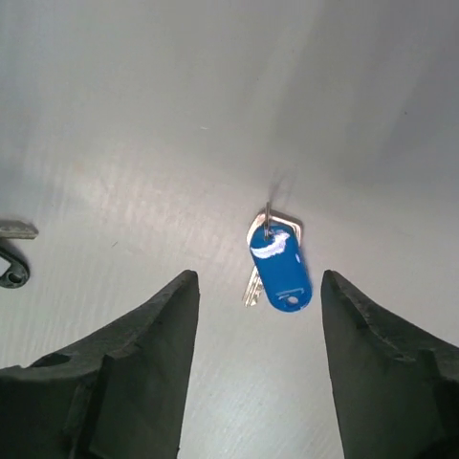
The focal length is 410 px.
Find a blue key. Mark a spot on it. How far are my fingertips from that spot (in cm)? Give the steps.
Where the fingertips would meet: at (258, 277), depth ≈ 14.9 cm
Blue key: at (275, 249), depth ≈ 19.2 cm
Forward = object depth - fingertip depth = 19.2 - 14.9 = 4.3 cm
Right of the fingertips ≈ 0.8 cm
Down from the fingertips ≈ -0.8 cm
Total distance = √(forward² + right² + down²) = √(4.3² + 0.8² + (-0.8)²) = 4.4 cm
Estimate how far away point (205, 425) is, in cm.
25.3
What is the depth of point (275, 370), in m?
0.228
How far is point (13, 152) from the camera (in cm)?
19.5
